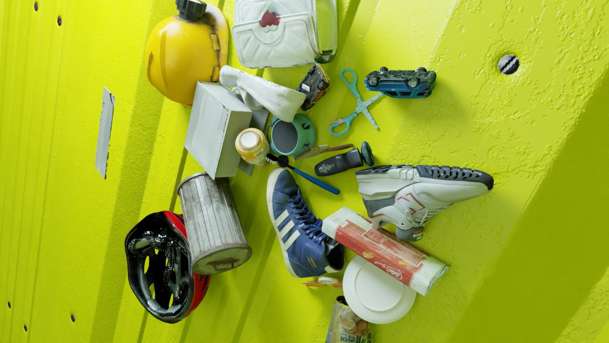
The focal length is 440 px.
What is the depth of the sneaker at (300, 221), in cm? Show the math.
Opposite edges: (285, 168), (320, 275)
Physical size parallel to the image plane ≈ 22.3 cm
Apparent size = √((320 - 285)² + (275 - 168)²) = 113 px
Depth = focal length × physical size / apparent size = 440 × 22.3 / 113 = 86.8 cm
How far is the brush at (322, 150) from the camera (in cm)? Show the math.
Opposite edges: (293, 157), (351, 143)
Physical size parallel to the image plane ≈ 10.7 cm
Apparent size = √((351 - 293)² + (157 - 143)²) = 60 px
Depth = focal length × physical size / apparent size = 440 × 10.7 / 60 = 78.5 cm
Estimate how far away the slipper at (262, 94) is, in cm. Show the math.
Opposite edges: (219, 77), (300, 106)
Physical size parallel to the image plane ≈ 17.5 cm
Apparent size = √((300 - 219)² + (106 - 77)²) = 86 px
Depth = focal length × physical size / apparent size = 440 × 17.5 / 86 = 89.5 cm
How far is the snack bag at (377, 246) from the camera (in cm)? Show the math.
Opposite edges: (331, 215), (435, 281)
Physical size parallel to the image plane ≈ 22.1 cm
Apparent size = √((435 - 331)² + (281 - 215)²) = 123 px
Depth = focal length × physical size / apparent size = 440 × 22.1 / 123 = 79.1 cm
